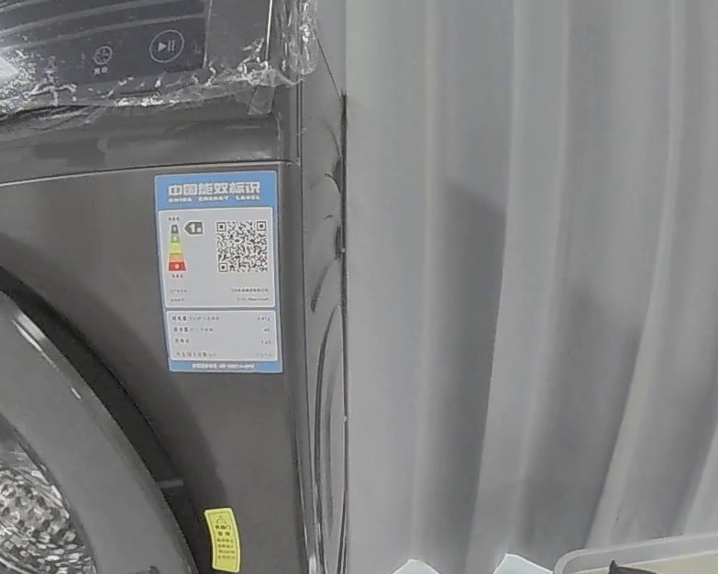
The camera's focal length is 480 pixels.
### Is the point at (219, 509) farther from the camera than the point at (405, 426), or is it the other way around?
The point at (405, 426), it's more distant.

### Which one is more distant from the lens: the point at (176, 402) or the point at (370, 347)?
the point at (370, 347)

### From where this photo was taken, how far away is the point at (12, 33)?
About 23.0 cm.

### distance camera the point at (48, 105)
The point at (48, 105) sits about 22.8 cm away.

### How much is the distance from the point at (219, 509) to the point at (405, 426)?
Roughly 51.7 cm.

